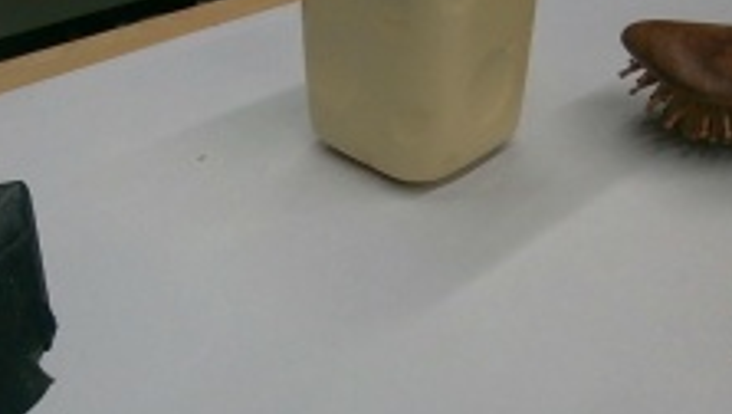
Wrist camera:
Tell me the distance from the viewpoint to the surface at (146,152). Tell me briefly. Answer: Somewhere near 353mm.
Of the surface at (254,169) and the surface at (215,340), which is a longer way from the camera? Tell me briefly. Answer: My answer is the surface at (254,169).
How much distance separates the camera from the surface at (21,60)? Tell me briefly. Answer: I'd estimate 495mm.
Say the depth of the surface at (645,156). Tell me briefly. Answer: Somewhere near 346mm.
